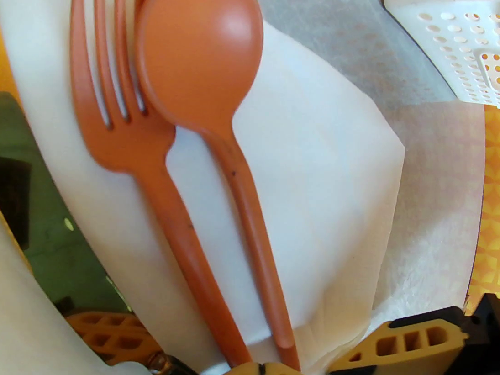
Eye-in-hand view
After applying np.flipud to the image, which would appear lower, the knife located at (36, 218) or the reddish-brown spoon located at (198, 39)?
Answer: The reddish-brown spoon.
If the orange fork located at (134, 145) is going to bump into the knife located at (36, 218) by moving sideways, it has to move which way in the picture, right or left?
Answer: Left.
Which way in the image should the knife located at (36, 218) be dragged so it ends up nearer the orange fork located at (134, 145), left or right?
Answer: Right.
